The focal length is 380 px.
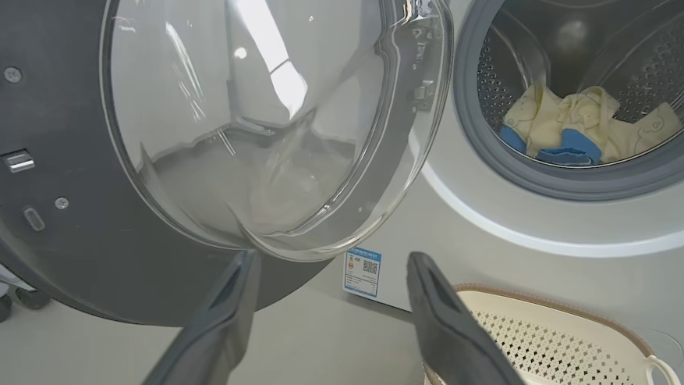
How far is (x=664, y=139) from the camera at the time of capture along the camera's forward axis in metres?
0.556

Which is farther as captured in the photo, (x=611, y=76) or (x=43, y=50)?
(x=611, y=76)

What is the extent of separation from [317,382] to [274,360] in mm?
87

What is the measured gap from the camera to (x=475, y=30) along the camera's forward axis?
1.563 feet

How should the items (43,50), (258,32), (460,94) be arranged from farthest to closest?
(460,94)
(258,32)
(43,50)

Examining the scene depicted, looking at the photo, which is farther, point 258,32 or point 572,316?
point 572,316

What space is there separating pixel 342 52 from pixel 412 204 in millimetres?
317

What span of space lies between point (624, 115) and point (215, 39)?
0.641 m

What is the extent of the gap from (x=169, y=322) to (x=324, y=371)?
375 millimetres

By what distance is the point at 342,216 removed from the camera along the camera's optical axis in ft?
1.333

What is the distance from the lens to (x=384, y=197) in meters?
0.390

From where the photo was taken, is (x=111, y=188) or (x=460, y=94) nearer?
(x=111, y=188)

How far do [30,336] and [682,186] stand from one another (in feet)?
3.481

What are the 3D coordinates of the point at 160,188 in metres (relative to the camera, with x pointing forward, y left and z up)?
(0.273, 0.133, 0.003)

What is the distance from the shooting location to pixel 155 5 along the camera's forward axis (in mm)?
232

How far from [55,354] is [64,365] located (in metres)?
0.036

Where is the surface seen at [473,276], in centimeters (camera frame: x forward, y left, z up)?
(62.3, -21.5, -13.9)

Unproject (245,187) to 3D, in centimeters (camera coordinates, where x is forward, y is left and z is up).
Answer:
(32.9, 8.5, 0.4)

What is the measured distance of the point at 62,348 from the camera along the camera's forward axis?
0.651 meters

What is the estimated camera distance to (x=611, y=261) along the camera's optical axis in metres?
0.522

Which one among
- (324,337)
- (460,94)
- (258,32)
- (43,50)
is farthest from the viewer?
(324,337)

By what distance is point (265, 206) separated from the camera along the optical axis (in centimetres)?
35.5

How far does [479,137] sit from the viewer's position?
0.536 m
